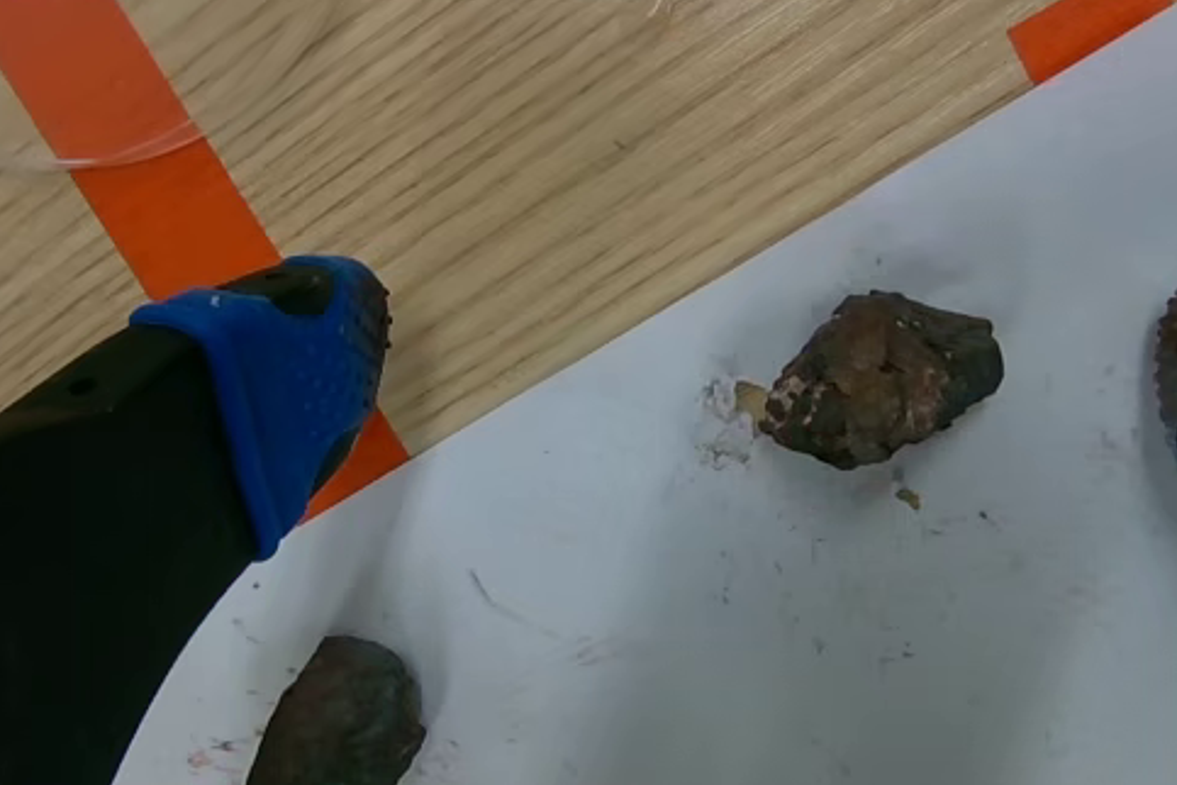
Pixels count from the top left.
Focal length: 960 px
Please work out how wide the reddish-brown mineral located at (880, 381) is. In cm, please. It measures about 1.8 cm.
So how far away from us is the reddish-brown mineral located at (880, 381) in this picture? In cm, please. Somewhere near 10.8 cm.
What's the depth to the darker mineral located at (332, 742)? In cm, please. Roughly 12.2 cm.
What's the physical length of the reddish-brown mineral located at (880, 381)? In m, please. About 0.027 m.
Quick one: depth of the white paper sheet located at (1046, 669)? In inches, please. Its depth is about 5.0 in.
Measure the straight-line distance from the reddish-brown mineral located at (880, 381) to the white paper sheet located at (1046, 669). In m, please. It comes to 0.052 m.
